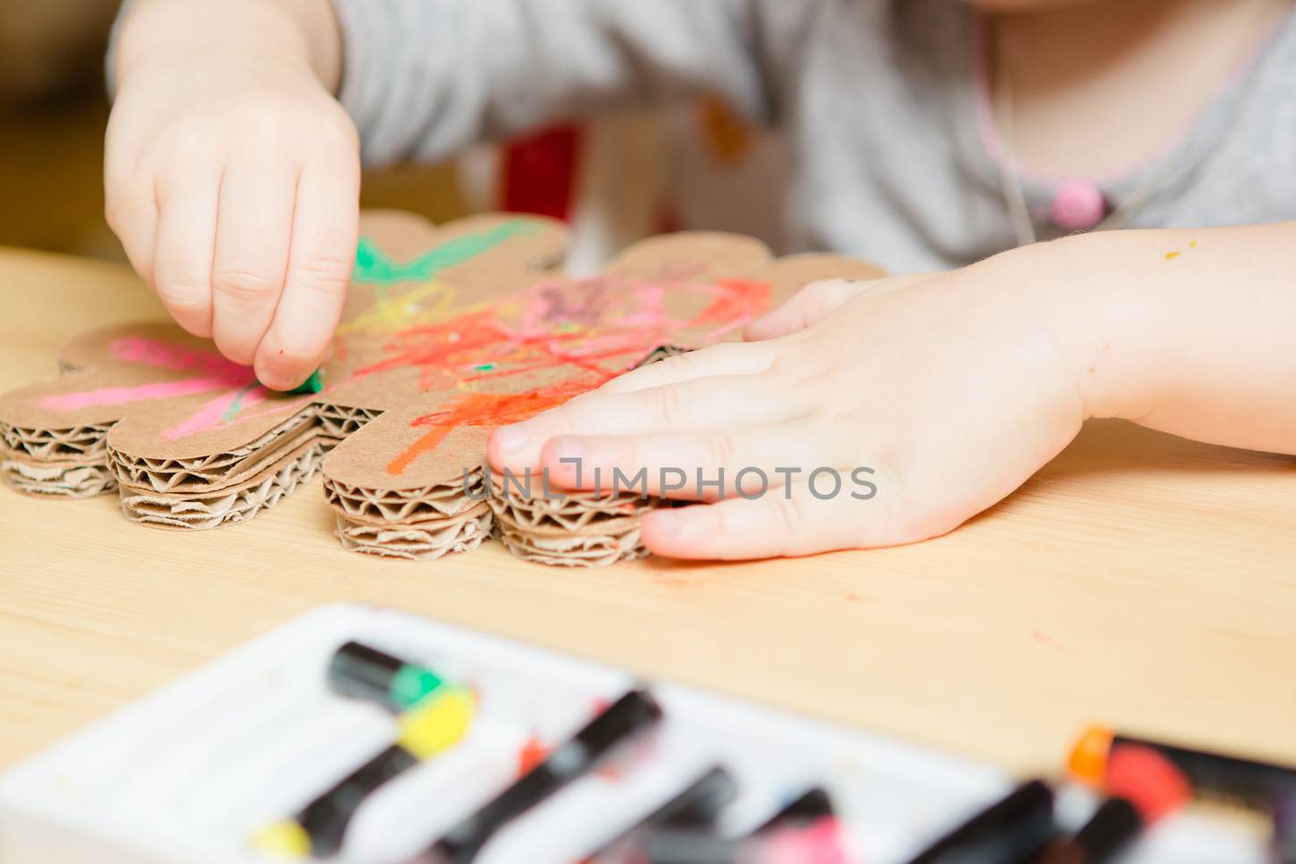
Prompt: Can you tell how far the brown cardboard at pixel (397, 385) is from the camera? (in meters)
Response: 0.370 meters

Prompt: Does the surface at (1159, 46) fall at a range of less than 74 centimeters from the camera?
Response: yes

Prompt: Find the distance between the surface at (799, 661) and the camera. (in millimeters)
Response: 295 millimeters

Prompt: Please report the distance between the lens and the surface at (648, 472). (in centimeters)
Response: 32.6 centimeters

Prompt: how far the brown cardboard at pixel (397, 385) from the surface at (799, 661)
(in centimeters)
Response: 11.8 centimeters

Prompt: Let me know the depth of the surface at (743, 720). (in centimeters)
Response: 26.1 centimeters

